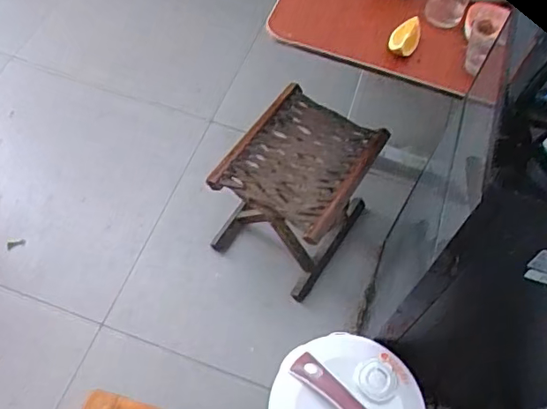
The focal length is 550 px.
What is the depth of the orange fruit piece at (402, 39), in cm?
100.2
